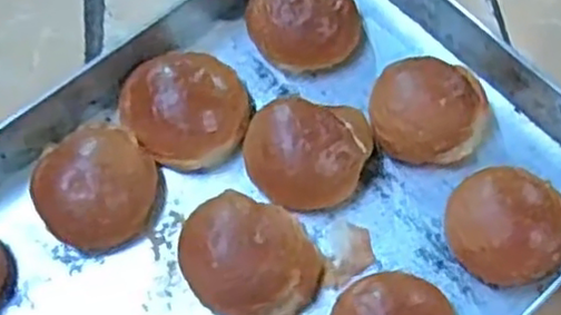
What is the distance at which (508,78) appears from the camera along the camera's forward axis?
2.053 feet

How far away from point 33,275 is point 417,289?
0.324 m

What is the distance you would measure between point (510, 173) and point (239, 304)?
24.2 centimetres

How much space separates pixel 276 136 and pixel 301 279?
0.123 meters

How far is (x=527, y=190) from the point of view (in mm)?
561

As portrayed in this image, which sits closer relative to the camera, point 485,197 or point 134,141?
point 485,197

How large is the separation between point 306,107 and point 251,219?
118 millimetres

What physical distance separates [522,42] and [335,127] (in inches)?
8.47

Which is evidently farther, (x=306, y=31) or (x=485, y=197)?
(x=306, y=31)

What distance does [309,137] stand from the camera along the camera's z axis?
59.6cm

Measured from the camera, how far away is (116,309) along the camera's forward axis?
2.005 ft

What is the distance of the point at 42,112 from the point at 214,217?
0.190 metres

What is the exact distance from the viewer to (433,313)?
0.530m

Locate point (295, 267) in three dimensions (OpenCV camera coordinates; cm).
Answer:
(1.3, 8.9, 57.4)

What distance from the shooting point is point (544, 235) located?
53.9 cm

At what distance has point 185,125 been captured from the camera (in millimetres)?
637

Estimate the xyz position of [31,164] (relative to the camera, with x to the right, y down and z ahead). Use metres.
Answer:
(-0.220, 0.007, 0.668)

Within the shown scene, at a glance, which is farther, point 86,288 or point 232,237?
point 86,288

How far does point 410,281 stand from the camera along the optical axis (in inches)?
21.43

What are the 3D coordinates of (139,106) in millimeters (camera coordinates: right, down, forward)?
(-120, -44, 640)

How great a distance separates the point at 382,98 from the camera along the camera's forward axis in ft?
2.043
